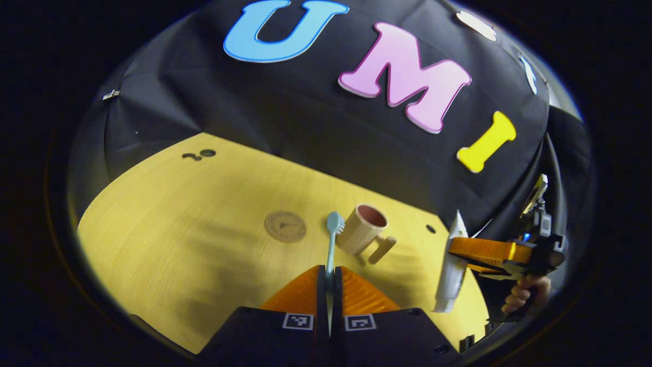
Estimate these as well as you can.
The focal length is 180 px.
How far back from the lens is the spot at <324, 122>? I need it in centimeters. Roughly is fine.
~48 centimeters

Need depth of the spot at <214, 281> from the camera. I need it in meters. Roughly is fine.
~0.19 meters

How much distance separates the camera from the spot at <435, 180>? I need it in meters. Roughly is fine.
~0.57 meters

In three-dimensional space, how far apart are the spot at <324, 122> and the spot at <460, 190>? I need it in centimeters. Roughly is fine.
~63 centimeters

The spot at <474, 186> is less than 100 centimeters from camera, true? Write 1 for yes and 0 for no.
1

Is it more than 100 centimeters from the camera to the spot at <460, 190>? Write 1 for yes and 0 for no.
0

